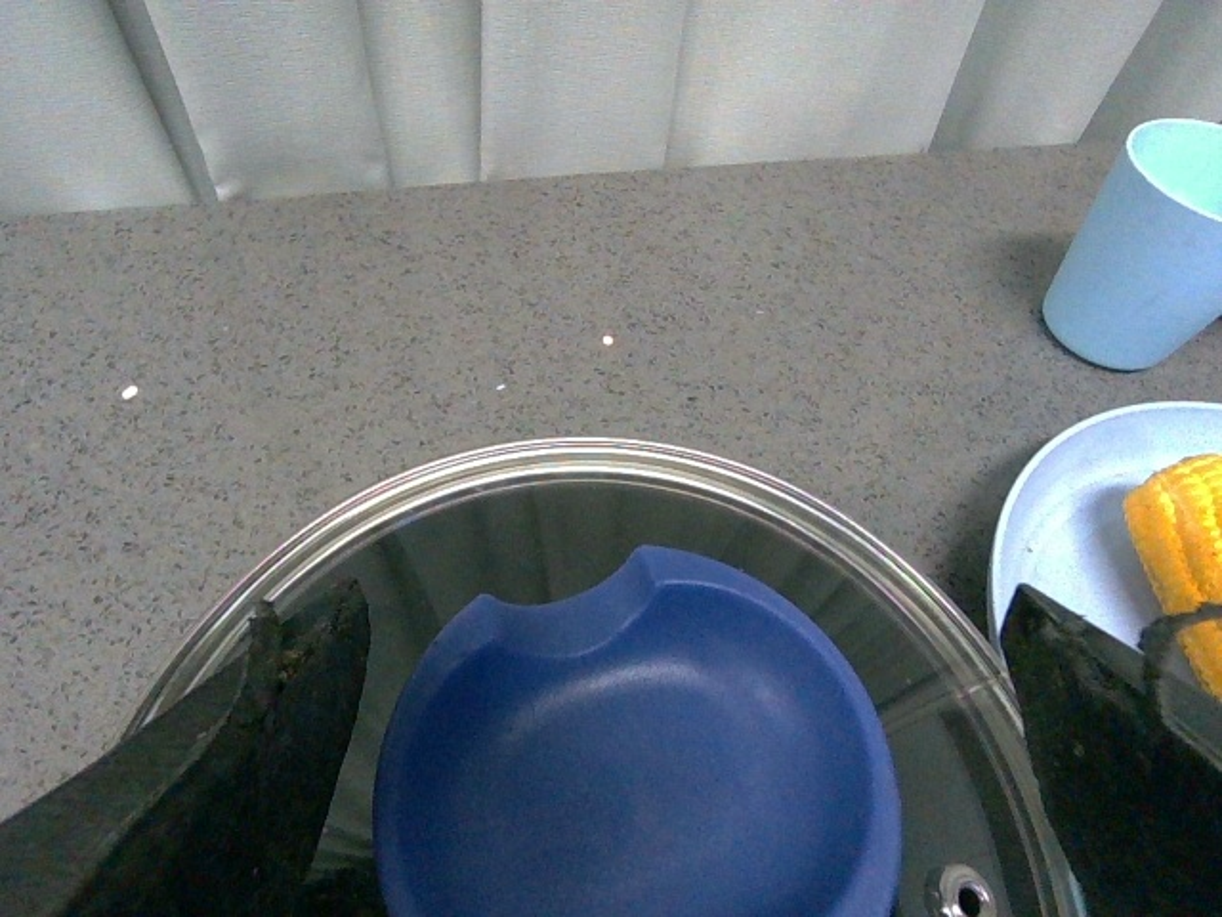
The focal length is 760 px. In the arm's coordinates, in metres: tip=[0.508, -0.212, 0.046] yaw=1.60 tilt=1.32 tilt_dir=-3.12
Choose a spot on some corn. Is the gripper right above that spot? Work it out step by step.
Corn: at (1173, 514)
Where the gripper would land: (686, 609)
Offset right in the image ≈ 0.177 m
Offset up in the image ≈ 0.106 m
Image right, in the arm's axes = (cos(yaw), sin(yaw)) = (cos(1.60), sin(1.60)) = (-0.029, 1.000)
Image up, in the arm's axes = (-sin(yaw), cos(yaw)) = (-1.000, -0.029)
Move = offset right × image right + offset up × image up = 0.177 × (-0.029, 1.000) + 0.106 × (-1.000, -0.029) = (-0.111, 0.174) m
Goal = tip + move = (0.508, -0.212) + (-0.111, 0.174) = (0.397, -0.038) m
Distance to move = √((-0.111)² + 0.174²) = 0.206 m
Lined up (within 0.02 m)? 0.206 ≥ 0.02, so no
